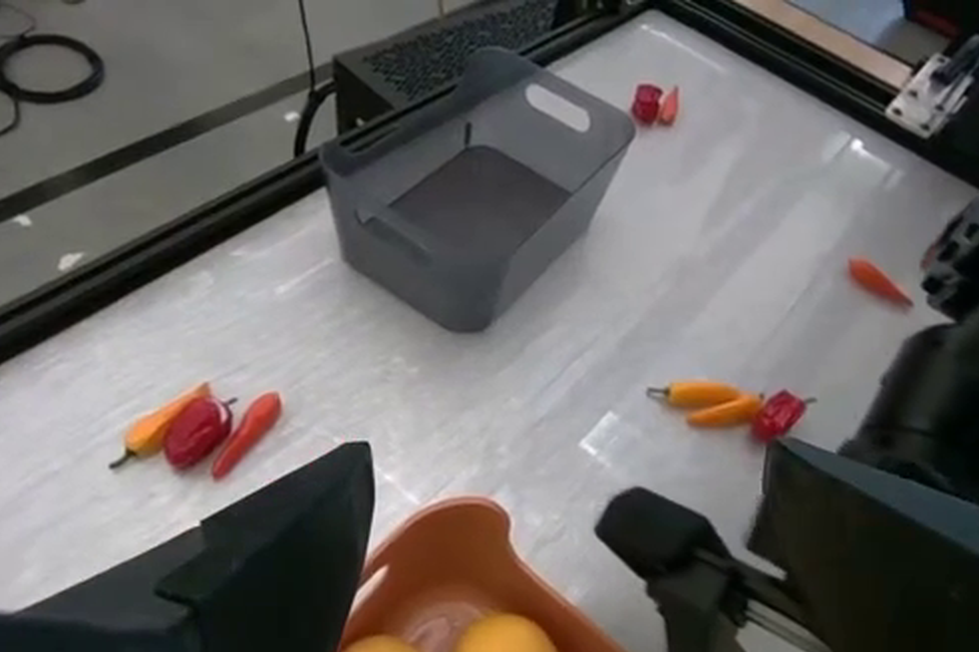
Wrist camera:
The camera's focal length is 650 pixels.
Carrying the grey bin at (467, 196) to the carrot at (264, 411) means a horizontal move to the left in the frame.
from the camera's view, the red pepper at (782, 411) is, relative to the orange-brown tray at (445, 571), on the right.
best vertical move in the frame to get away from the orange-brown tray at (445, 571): up
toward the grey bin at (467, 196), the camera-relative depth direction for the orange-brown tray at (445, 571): farther
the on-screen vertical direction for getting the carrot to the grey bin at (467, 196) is up
